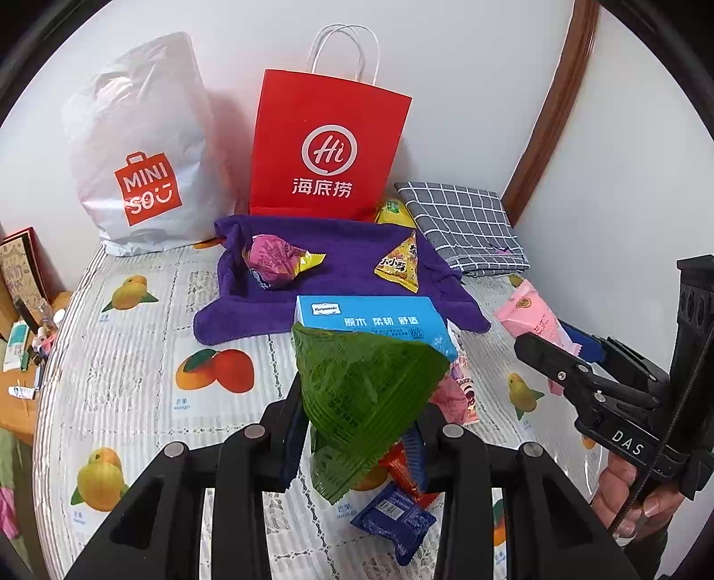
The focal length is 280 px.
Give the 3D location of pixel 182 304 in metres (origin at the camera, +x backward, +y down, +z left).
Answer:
(-0.289, -0.007, 0.205)

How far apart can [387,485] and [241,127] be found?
54.0 centimetres

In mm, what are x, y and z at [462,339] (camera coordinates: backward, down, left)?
(-366, 42, -157)

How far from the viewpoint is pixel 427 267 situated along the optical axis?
456 millimetres

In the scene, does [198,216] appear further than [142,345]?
Yes

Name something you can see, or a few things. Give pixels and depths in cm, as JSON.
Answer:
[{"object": "blue packet", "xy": [395, 520], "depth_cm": 16.3}, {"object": "white Miniso bag", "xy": [143, 147], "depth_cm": 21.9}, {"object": "yellow triangular snack", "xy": [400, 266], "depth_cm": 40.7}, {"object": "red paper bag", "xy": [326, 147], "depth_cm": 35.6}, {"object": "grey checked cloth", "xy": [464, 228], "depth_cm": 55.4}, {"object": "green snack packet", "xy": [362, 393], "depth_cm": 7.2}]

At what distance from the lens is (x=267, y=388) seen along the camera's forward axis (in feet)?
0.819

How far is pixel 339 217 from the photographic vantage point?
17.89 inches

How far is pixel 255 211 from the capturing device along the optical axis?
401 mm

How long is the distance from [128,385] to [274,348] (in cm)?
16.8

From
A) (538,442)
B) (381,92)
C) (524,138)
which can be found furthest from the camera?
(524,138)

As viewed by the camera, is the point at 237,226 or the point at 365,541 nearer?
the point at 365,541

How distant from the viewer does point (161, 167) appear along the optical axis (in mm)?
255

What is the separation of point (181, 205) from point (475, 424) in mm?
465

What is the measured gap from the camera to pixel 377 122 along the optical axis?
1.128 feet

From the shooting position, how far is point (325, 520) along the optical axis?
171 mm

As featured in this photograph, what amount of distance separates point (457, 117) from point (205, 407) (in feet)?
2.238

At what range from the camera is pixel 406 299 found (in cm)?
30.1
